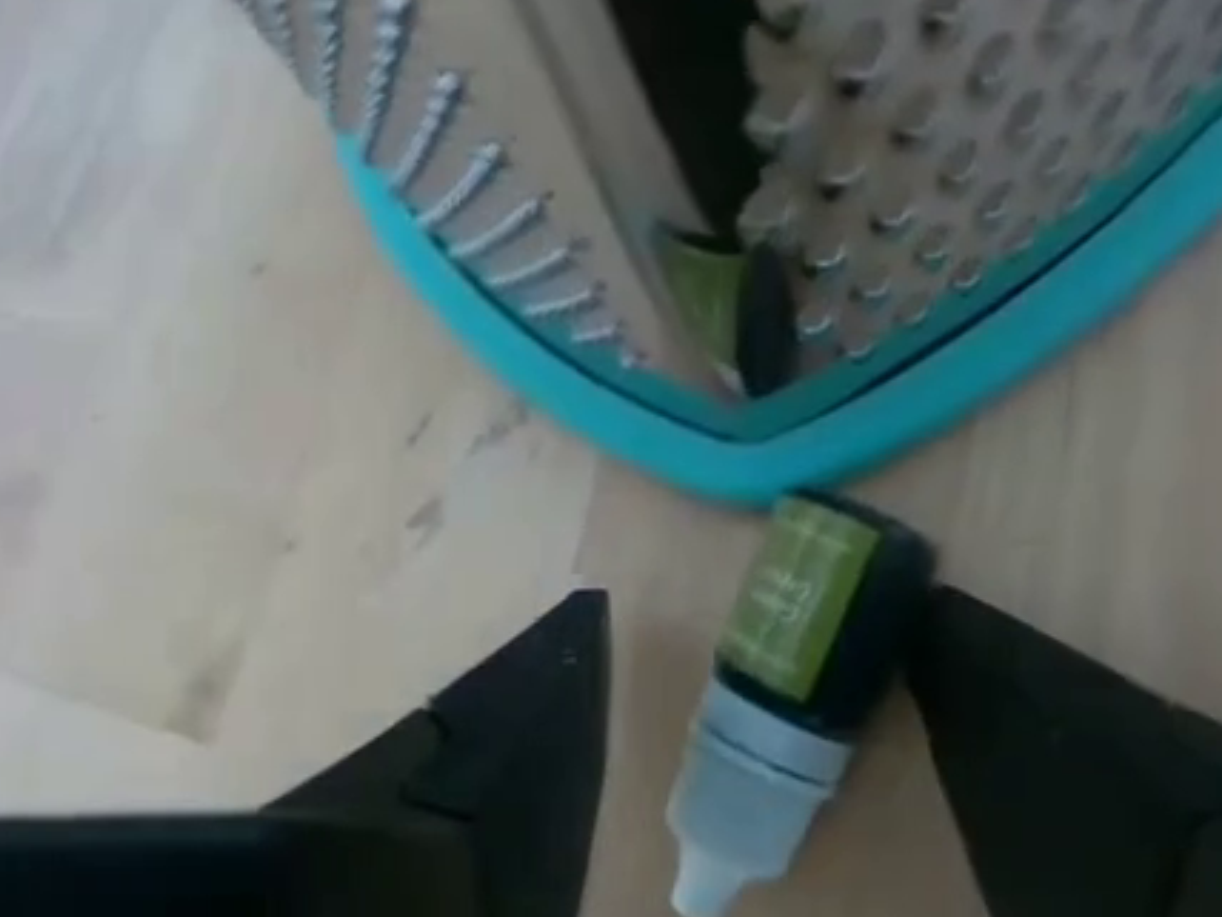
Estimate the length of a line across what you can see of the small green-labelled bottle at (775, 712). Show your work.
Actual size ≈ 1.5 cm
Edges: (710, 686), (853, 744)
Size in the image = √((853 - 710)² + (744 - 686)²) = 154 px
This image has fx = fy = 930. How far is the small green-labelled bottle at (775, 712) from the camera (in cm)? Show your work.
Depth = focal length · actual size / size in the image = 930 · 1.5 / 154 = 9.1 cm
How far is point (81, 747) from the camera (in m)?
0.115
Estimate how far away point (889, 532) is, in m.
0.089
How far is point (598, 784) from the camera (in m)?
0.092
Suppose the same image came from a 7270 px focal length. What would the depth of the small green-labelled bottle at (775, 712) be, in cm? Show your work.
Depth = focal length · actual size / size in the image = 7270 · 1.5 / 154 = 70.8 cm
